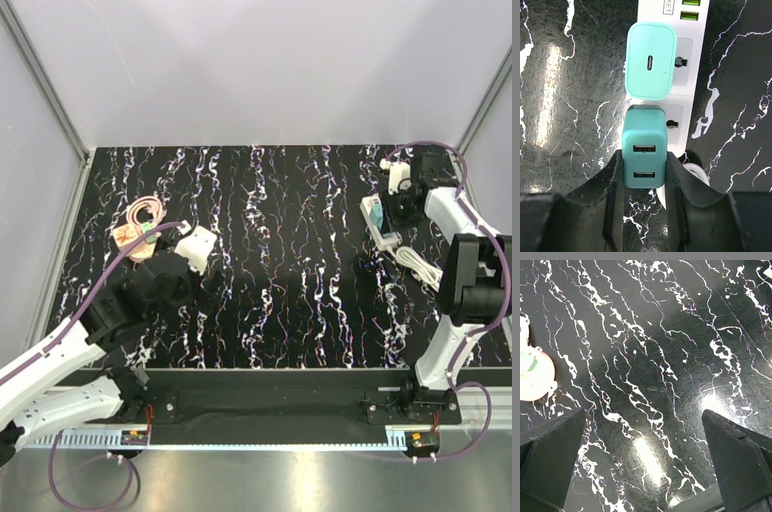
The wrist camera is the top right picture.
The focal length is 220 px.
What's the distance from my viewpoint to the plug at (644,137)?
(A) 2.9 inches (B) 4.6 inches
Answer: B
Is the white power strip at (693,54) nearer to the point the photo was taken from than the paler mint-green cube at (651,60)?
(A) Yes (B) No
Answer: B
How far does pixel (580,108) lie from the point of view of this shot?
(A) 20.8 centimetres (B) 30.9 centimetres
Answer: A
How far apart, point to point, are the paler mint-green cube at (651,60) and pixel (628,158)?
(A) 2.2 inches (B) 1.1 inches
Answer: A
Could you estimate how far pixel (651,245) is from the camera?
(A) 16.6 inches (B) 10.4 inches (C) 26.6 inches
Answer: B
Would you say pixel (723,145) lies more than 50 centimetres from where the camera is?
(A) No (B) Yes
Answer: A
